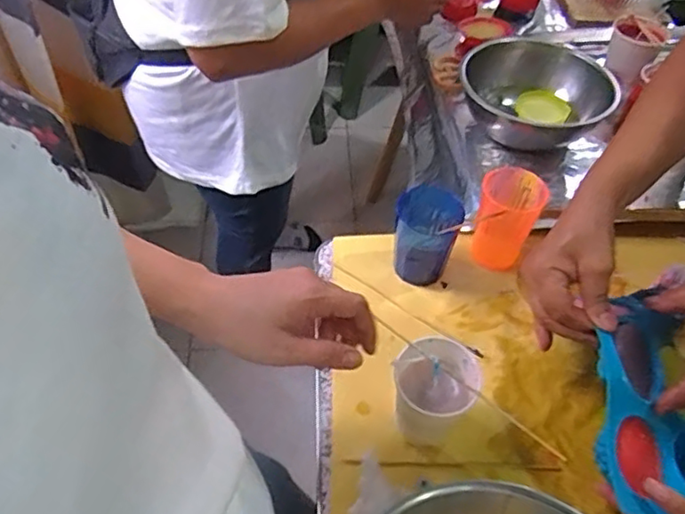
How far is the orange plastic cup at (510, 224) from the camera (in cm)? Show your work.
Endpoints: (527, 170), (477, 263)
Real size: about 12.2 cm
Size in pixels = sqrt((527 - 477)^2 + (263 - 170)^2) = 106 px
Focal length: about 630 px
Distance = focal length * real size / size in pixels = 630 * 12.2 / 106 = 72.5 cm
